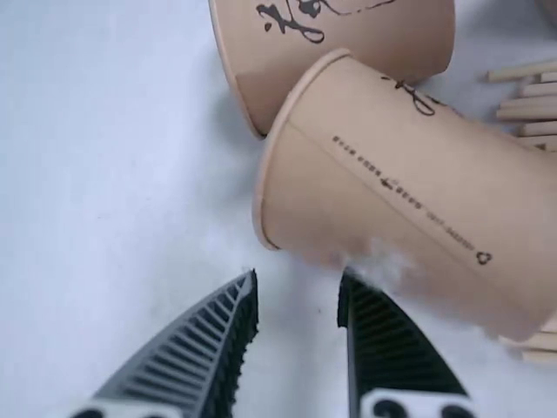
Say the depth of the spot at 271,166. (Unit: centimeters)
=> 11.1cm
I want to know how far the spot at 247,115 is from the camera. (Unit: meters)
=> 0.145m
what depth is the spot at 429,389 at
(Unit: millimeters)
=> 79mm
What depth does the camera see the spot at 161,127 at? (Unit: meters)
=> 0.244m
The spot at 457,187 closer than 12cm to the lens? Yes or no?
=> yes
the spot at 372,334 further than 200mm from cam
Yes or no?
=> no
